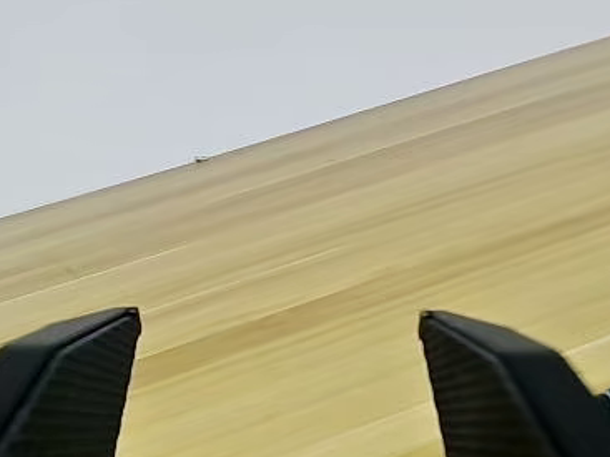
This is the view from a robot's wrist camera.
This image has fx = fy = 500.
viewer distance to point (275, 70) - 67.9 centimeters
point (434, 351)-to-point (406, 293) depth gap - 23.2 centimeters
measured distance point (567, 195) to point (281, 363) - 26.8 centimeters
